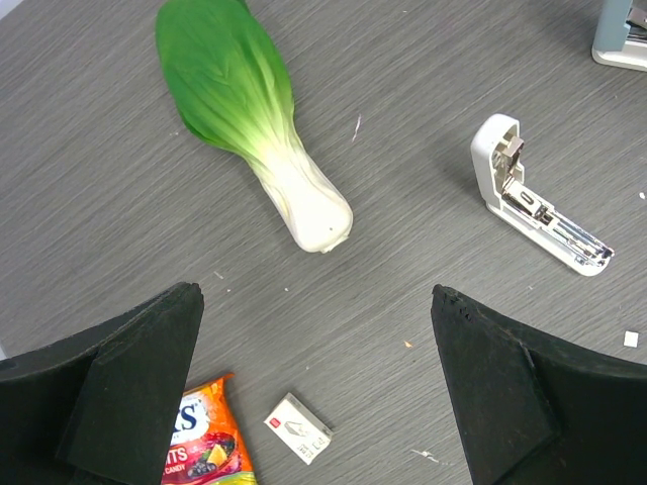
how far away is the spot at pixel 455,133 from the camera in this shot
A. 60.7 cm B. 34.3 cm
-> B. 34.3 cm
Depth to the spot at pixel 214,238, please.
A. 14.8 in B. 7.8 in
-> A. 14.8 in
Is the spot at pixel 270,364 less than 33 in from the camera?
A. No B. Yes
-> B. Yes
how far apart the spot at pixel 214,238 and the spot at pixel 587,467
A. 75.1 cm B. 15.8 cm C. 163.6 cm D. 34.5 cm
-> D. 34.5 cm
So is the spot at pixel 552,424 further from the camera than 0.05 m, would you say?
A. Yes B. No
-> A. Yes
